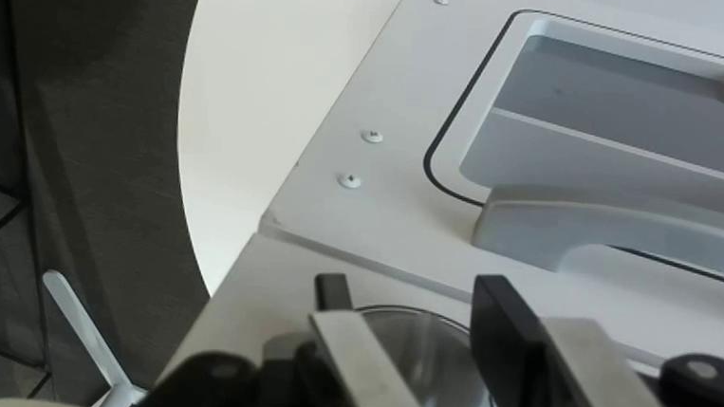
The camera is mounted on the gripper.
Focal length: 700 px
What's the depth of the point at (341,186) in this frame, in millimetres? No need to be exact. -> 233
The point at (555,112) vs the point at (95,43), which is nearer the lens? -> point at (555,112)
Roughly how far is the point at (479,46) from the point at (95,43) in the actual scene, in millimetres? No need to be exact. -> 1368
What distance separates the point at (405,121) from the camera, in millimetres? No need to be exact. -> 276
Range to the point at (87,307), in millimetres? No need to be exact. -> 2040
